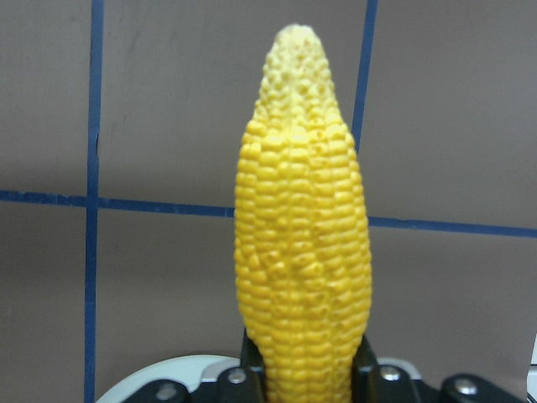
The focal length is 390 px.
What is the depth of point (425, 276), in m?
0.403
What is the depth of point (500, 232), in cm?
40.5
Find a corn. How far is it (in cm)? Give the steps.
Position in the image: (303, 255)
Edge pixels: (235, 214), (365, 214)
Apparent span = 365 - 235 = 130 px
Real span ~ 4.3 cm
Distance = focal length * real span / apparent span = 390 * 4.3 / 130 = 12.9 cm
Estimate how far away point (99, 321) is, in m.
0.373
